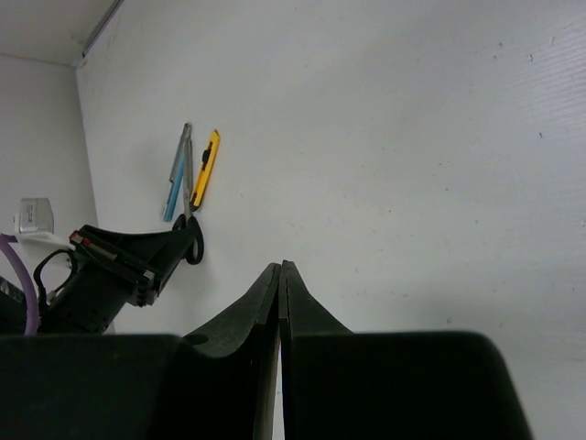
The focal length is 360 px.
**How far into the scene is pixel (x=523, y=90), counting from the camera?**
approximately 20.7 cm

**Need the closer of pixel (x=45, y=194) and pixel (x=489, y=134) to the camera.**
pixel (x=489, y=134)

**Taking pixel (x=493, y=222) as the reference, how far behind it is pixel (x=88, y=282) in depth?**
approximately 12.3 cm

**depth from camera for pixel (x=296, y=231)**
approximately 34.1 cm

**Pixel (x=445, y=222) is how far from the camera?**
approximately 24.5 cm

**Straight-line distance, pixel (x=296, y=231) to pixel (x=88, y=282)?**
approximately 20.8 cm

